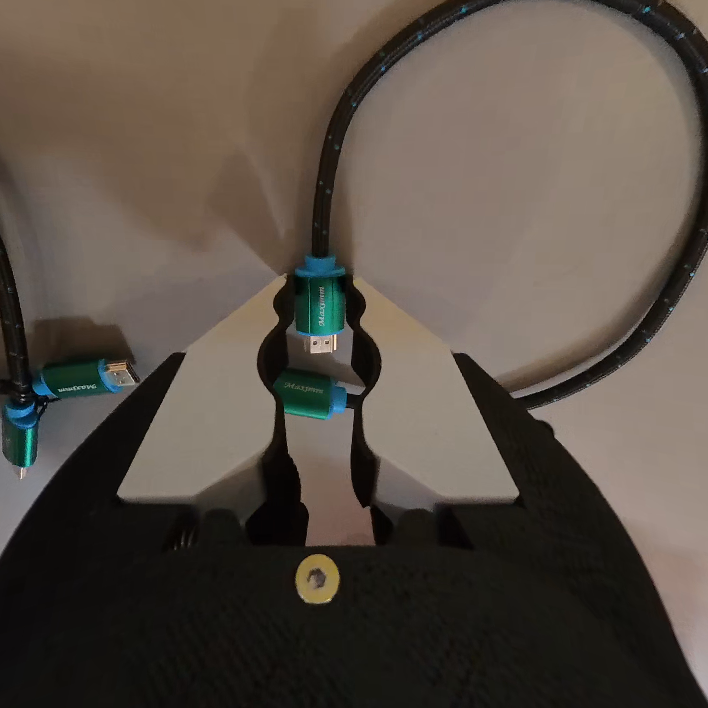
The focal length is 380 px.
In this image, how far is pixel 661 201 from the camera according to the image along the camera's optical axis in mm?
145

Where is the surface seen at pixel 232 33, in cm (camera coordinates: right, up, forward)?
(-3.9, 10.3, 10.9)

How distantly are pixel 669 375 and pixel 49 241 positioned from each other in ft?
0.874

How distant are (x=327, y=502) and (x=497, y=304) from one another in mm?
134

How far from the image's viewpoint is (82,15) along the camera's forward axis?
103 mm

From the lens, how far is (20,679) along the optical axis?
0.043 metres

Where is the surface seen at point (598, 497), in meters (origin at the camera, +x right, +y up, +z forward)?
(0.040, -0.023, 0.071)

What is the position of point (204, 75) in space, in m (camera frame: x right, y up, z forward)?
(-0.050, 0.093, 0.114)

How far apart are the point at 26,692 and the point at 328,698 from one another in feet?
0.106

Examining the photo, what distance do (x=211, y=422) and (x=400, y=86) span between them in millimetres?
120

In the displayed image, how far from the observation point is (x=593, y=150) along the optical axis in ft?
0.441

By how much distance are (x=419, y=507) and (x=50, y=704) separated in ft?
0.172

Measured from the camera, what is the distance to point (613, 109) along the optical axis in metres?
0.128

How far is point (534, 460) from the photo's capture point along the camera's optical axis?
2.96 inches

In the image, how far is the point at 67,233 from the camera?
0.136 metres

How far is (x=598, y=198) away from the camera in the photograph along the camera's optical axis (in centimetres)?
14.3

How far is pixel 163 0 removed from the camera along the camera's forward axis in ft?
0.338

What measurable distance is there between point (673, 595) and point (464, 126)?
294 mm
